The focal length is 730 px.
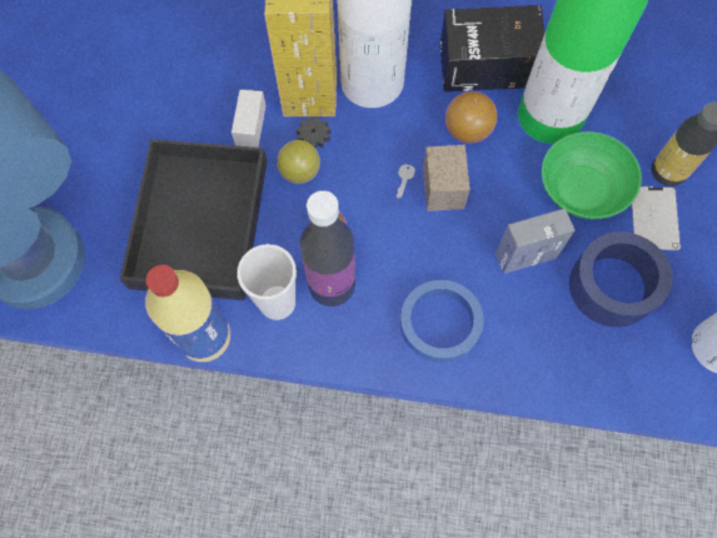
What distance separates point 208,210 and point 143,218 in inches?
3.40

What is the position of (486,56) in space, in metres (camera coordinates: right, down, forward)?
(0.163, -0.273, 0.972)

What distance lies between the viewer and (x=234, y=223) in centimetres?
96.5

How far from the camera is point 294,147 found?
944mm

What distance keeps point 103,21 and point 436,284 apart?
2.103 ft

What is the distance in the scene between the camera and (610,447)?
1.720 metres

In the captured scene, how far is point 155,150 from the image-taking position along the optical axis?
3.229 feet

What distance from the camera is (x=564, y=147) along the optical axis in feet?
3.198

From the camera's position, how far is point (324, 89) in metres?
0.965

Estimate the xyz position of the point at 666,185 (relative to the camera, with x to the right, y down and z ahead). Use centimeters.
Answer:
(39.6, -10.7, 98.2)

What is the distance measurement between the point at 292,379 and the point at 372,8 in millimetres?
445

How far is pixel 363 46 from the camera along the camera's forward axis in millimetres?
910

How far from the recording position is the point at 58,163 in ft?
2.470

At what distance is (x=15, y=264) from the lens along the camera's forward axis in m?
0.859

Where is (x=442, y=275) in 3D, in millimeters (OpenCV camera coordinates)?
(105, 9, 940)
